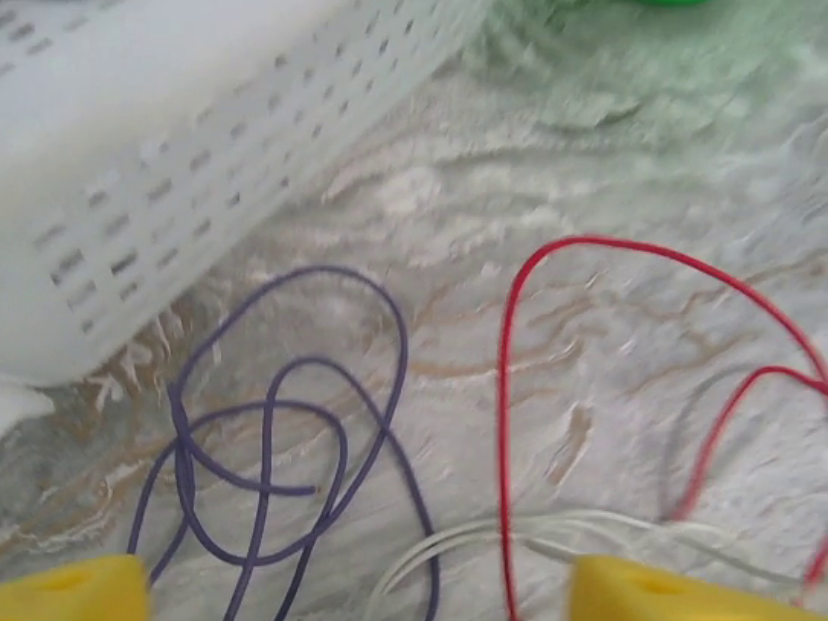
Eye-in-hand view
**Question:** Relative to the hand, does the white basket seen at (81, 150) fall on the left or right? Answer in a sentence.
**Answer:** To grasp the white basket seen at (81, 150), the jaws have to slide left.

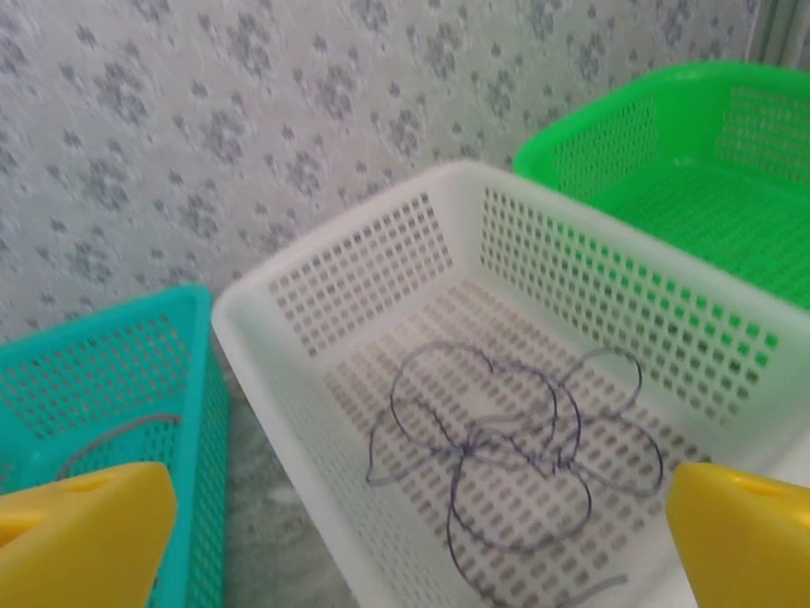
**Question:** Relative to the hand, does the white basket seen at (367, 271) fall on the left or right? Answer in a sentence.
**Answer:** To grasp the white basket seen at (367, 271), the jaws have to slide left.

